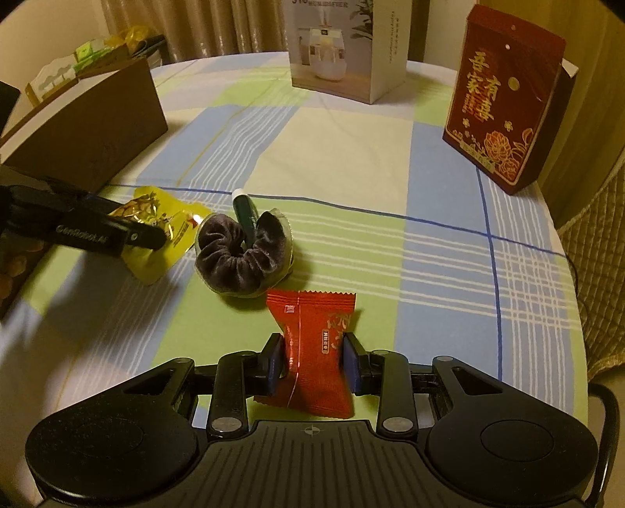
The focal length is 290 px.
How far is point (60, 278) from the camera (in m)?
0.213
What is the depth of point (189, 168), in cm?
28.3
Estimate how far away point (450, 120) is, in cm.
25.9
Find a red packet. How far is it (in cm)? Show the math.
Location: (313, 320)
Edge pixels: (304, 411), (310, 292)
Apparent size = √((310 - 304)² + (411 - 292)²) = 119 px
Actual size ≈ 5.7 cm
Depth = focal length · actual size / apparent size = 290 · 5.7 / 119 = 13.9 cm
